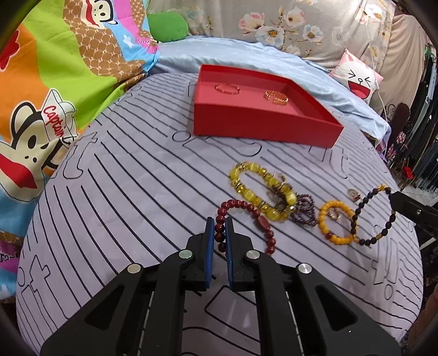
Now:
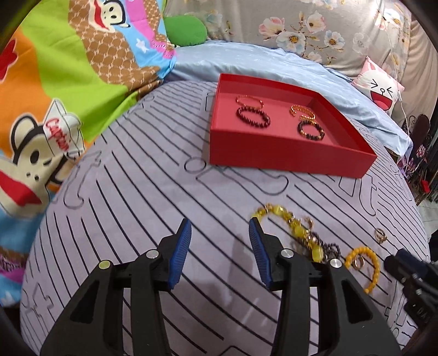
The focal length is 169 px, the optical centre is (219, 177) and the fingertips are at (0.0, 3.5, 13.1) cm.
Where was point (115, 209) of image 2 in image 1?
[114, 174]
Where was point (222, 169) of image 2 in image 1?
[204, 138]
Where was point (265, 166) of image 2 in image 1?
[242, 136]
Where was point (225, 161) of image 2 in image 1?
[207, 132]
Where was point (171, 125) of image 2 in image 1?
[158, 107]
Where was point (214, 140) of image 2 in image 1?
[197, 113]
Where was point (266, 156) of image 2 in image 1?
[240, 126]
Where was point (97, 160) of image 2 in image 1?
[93, 138]
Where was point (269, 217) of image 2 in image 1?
[246, 173]
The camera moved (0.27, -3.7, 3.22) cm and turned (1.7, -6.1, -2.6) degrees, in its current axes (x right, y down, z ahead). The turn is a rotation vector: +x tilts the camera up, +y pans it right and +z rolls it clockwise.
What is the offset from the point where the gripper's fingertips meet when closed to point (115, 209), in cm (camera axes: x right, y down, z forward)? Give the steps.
In image 1: (114, 174)
Lens distortion: too large to triangulate
Depth ≈ 14.7 cm
Right of the camera ≈ -10.6 cm
Down from the camera ≈ 3.2 cm
Offset = (right, down, depth) - fingertips = (-10.6, 3.2, 14.7) - (0.0, 3.5, 13.1) = (-10.6, -0.3, 1.6) cm
If I closed now, would that point be between the fingertips? no
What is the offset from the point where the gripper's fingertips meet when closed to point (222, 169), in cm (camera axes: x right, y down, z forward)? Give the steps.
In image 1: (204, 138)
Lens distortion: small
With the camera's turn undone = (204, 138) rotated by (-1.7, 6.1, 2.6) degrees = (224, 143)
Shift in y = 143 - 169 = -26 px
Pixels from centre = 143 - 177 = -34 px
Depth = (focal length * move down - pixels from centre * move ahead) / shift = (169 * (-3.7) - (-34) * 3.22) / (-26) = (-625.3 - (-109.48)) / (-26) = -515.82 / (-26) = 19.8 cm
Right of the camera = (x - centre x) * depth / focal length = (222 - 219) * 19.8 / 169 = 0.4 cm
Down from the camera = (y - centre y) * depth / focal length = (169 - 177) * 19.8 / 169 = -0.9 cm
Offset = (right, down, depth) - fingertips = (0.4, -0.9, 19.8) - (0.0, 3.5, 13.1) = (0.4, -4.4, 6.7) cm
If I closed now, would that point be between the fingertips? no
